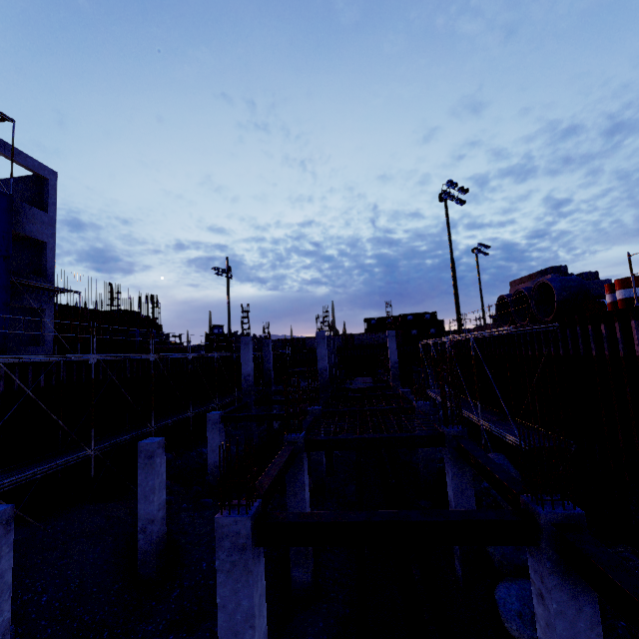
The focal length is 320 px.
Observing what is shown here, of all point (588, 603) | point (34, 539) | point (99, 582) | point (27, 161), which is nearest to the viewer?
point (588, 603)

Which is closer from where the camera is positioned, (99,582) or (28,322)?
(99,582)

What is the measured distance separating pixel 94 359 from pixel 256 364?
27.3 metres

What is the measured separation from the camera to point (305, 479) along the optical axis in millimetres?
9977

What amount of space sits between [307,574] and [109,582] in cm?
628

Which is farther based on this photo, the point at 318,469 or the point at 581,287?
the point at 318,469

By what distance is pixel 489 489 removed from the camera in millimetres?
12406

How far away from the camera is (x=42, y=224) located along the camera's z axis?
18875 millimetres

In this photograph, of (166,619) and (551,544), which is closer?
(551,544)

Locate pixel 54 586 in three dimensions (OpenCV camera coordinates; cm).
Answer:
(-792, 798, 955)

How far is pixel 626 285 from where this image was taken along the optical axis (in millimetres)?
8992

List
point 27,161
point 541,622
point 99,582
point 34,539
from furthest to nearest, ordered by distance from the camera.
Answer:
point 27,161 > point 34,539 > point 99,582 > point 541,622

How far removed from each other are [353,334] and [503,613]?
1780 inches

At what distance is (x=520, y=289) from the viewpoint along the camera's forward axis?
14289mm

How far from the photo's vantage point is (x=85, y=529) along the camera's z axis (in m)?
11.7

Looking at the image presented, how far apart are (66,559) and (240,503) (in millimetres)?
9519

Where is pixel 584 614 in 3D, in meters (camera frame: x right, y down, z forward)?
(3.74, 4.16, 4.50)

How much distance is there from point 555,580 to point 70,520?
15077 mm

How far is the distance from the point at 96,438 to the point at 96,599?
7.53m

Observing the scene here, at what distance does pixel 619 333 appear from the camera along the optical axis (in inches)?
333

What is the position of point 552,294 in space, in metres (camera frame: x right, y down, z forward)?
(9.67, -1.06, 13.25)

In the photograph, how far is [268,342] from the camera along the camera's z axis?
25.9 m

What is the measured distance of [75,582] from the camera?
32.3ft
